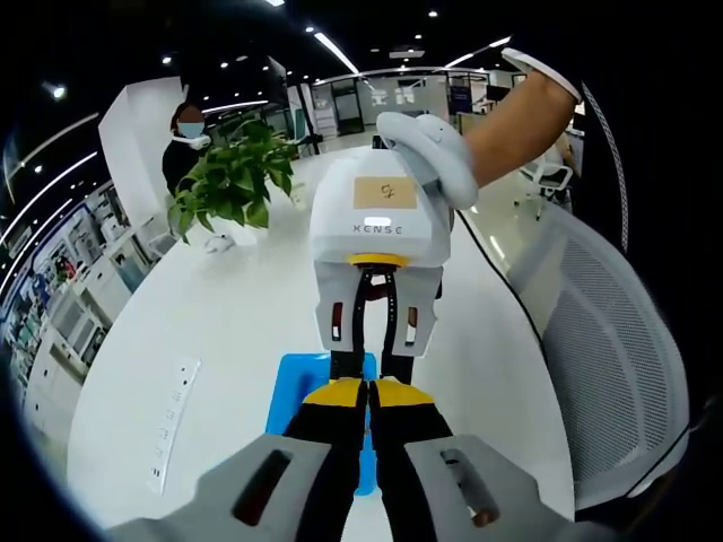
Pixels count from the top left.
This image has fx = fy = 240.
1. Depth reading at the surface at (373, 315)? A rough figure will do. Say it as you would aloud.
fifteen inches
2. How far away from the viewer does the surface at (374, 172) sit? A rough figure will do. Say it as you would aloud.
four inches
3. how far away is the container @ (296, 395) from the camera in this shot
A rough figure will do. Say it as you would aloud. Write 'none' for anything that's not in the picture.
eleven inches
